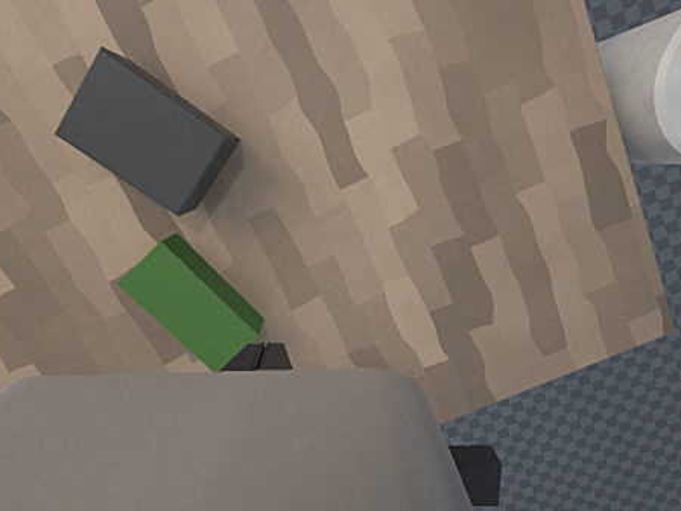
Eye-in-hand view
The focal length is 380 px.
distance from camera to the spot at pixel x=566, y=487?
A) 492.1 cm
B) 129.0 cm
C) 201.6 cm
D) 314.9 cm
B)
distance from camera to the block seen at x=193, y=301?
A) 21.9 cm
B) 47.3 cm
A)
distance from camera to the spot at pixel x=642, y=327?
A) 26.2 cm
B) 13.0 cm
A)
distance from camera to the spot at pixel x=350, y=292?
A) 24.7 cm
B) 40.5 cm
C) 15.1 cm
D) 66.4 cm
A)
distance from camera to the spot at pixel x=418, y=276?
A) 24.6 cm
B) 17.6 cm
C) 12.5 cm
A)
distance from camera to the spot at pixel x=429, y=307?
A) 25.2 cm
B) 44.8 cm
A)
